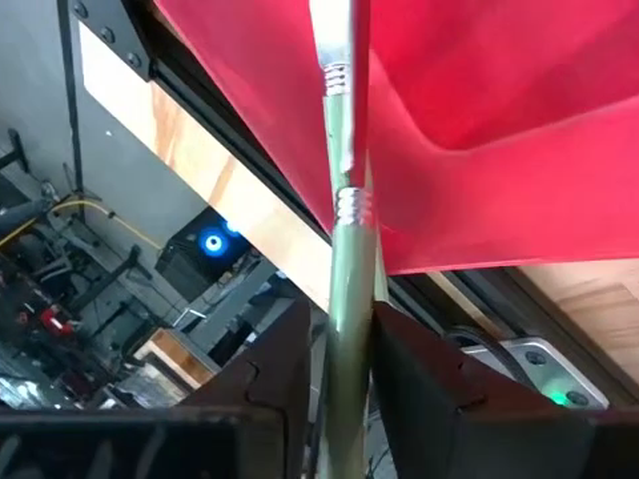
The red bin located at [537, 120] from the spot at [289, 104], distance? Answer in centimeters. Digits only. 9.2
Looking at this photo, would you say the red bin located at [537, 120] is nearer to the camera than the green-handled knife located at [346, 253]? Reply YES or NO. NO
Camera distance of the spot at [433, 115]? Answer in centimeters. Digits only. 18.5
